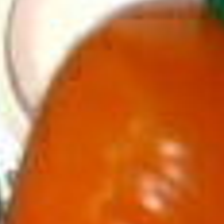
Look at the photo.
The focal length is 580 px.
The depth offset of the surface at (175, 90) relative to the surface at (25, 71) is -21.0 centimetres.
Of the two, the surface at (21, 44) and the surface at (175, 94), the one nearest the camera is the surface at (175, 94).
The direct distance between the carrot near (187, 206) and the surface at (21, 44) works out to 21.5 centimetres.
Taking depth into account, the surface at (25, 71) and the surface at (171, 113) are 21.6 centimetres apart.
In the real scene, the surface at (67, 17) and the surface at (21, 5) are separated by 1.8 centimetres, point to point.
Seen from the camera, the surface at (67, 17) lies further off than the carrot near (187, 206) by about 20.3 centimetres.
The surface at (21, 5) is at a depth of 24.4 centimetres.
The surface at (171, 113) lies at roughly 4.5 centimetres from the camera.
